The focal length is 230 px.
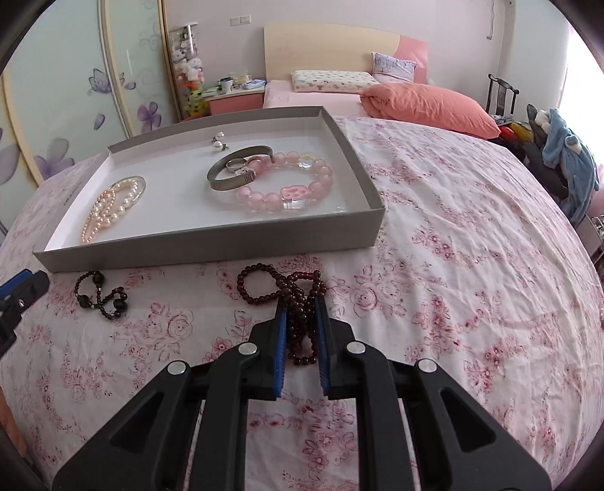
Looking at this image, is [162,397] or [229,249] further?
[229,249]

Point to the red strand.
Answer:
(287, 295)

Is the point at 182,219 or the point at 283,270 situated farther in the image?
the point at 182,219

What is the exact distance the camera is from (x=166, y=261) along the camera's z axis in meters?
0.139

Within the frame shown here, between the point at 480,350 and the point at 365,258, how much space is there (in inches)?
4.00

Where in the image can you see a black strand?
[97,298]

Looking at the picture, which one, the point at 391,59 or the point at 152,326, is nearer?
the point at 152,326

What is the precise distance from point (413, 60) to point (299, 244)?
7.629ft

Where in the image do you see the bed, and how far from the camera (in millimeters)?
[472, 234], 162 millimeters

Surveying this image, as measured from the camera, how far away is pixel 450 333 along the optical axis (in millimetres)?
111

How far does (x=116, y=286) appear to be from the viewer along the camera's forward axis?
0.132m

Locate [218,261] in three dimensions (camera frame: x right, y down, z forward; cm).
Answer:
(-5.5, 1.1, 14.8)

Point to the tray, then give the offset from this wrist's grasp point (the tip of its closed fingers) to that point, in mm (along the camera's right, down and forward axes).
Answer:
(211,242), offset (-53, -38, 0)

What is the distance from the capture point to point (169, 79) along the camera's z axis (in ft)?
4.689

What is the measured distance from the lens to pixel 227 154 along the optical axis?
0.237m

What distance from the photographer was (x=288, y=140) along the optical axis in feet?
0.828

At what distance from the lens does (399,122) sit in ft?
1.051

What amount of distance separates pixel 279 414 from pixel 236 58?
224.7cm

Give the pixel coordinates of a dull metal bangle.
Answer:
(236, 170)

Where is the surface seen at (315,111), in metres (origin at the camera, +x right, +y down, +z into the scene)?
(0.017, -0.168, 0.261)

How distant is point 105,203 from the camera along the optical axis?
18.5 centimetres

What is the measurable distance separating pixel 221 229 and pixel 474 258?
182mm
